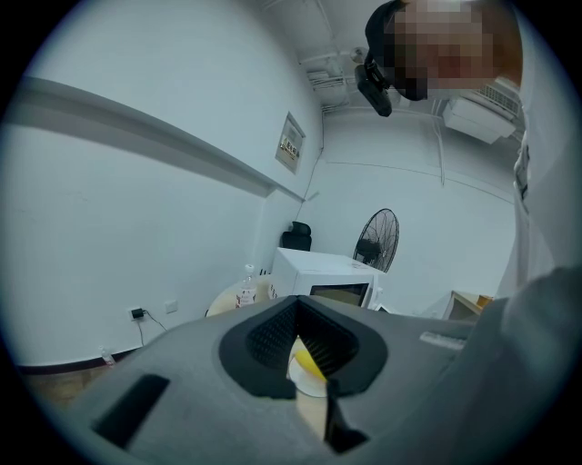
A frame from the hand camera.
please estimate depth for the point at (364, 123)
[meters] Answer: 1.61 meters
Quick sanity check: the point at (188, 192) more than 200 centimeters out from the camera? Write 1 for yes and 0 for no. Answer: 0
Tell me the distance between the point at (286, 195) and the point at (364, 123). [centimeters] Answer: 164 centimeters
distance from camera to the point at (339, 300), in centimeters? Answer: 44 centimeters
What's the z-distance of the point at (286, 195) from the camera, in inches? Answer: 61 inches
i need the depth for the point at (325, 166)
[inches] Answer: 74 inches
